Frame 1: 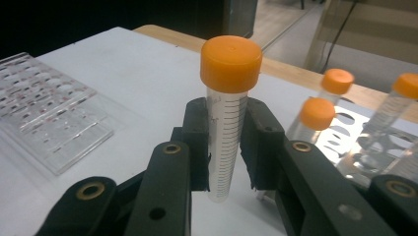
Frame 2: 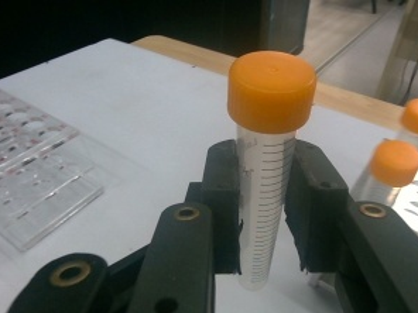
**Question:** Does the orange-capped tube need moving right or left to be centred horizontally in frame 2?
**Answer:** Left.

